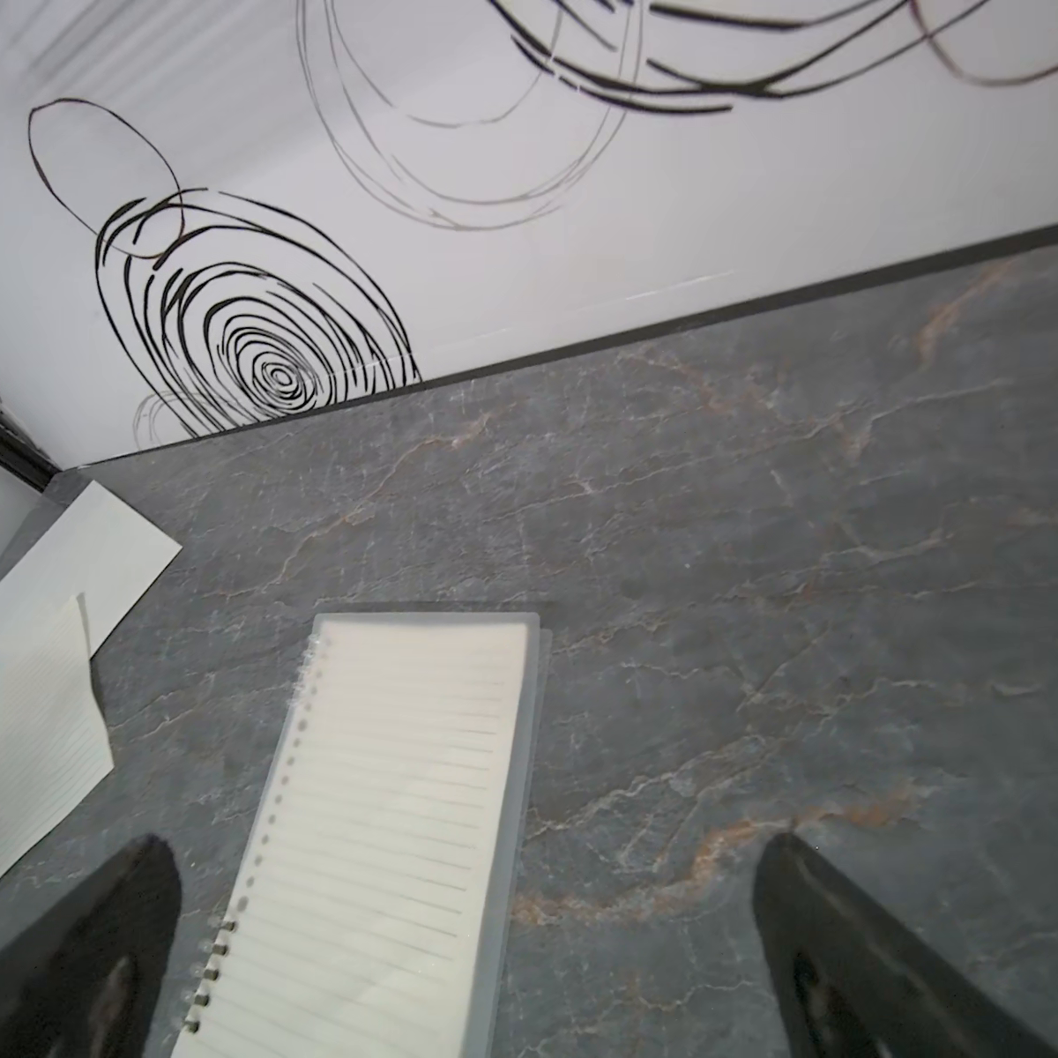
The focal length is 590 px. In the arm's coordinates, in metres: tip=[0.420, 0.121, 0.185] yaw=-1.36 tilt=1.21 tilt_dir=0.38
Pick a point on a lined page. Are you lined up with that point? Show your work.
Lined page: at (346, 964)
Spot straight below the gripper: (662, 985)
Error right in the image ≈ -0.139 m
Error up in the image ≈ 0.012 m
Image right, in the arm's axes = (cos(yaw), sin(yaw)) = (cos(-1.36), sin(-1.36)) = (0.209, -0.978)
Image up, in the arm's axes = (-sin(yaw), cos(yaw)) = (0.978, 0.209)
Move = error right × image right + error up × image up = -0.139 × (0.209, -0.978) + 0.012 × (0.978, 0.209) = (-0.017, 0.138) m
Goal = tip + move = (0.420, 0.121) + (-0.017, 0.138) = (0.403, 0.259) m
Length of the move = √((-0.017)² + 0.138²) = 0.139 m
Lined up (within 0.02 m)? 0.139 ≥ 0.02, so no
